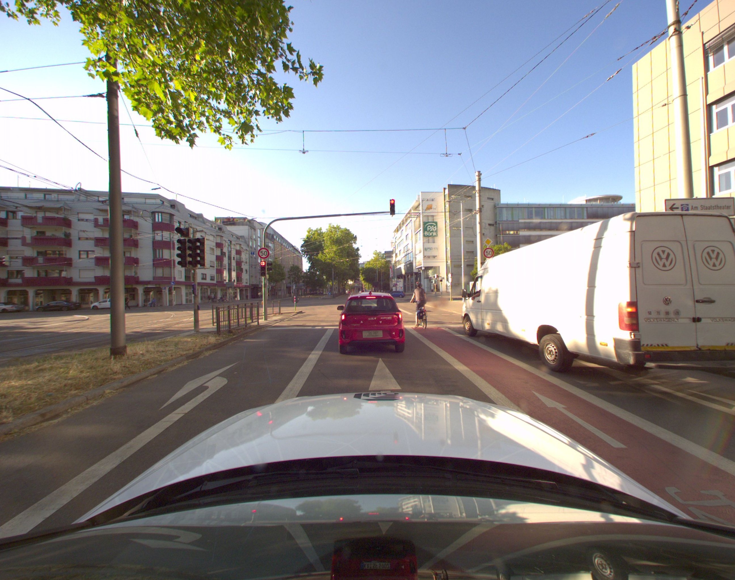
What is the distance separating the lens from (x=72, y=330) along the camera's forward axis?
13588 mm

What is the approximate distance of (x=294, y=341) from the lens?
27.3 feet

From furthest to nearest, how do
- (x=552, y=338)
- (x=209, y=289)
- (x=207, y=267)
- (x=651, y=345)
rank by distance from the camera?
(x=209, y=289) → (x=207, y=267) → (x=552, y=338) → (x=651, y=345)

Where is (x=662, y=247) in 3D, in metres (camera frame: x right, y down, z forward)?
(4.06, -0.56, 3.85)

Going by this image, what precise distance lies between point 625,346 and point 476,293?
4.73 m

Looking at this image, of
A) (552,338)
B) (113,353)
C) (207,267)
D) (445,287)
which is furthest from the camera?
(445,287)

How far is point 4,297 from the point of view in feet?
126

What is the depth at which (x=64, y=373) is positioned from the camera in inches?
185

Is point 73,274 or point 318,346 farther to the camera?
point 73,274

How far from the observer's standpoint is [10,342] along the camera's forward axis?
10.1m

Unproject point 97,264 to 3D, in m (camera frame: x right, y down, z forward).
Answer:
(-39.39, -3.42, 39.42)

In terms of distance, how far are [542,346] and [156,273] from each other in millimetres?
51514

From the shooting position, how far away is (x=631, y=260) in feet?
12.6

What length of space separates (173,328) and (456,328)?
504 inches

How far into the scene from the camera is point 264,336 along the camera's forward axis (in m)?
9.27

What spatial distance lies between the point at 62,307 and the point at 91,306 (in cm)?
329

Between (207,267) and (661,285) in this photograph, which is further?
(207,267)

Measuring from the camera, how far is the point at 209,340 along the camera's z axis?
25.3 feet

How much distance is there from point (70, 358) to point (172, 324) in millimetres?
10238

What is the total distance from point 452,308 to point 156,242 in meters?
45.1

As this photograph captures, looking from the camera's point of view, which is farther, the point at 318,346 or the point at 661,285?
the point at 318,346

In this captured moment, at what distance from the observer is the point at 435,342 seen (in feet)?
26.1

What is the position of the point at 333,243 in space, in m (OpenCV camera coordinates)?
(-9.25, -10.36, 64.89)
